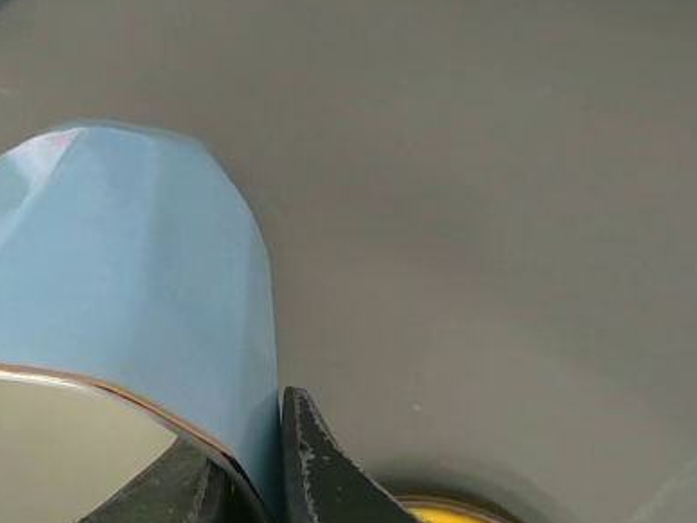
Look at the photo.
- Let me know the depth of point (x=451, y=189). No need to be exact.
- 30 centimeters
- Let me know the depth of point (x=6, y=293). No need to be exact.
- 10 centimeters
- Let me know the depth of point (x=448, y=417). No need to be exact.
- 31 centimeters
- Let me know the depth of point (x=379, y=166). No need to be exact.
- 30 centimeters
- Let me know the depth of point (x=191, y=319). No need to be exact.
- 11 centimeters
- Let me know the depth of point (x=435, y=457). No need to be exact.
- 31 centimeters
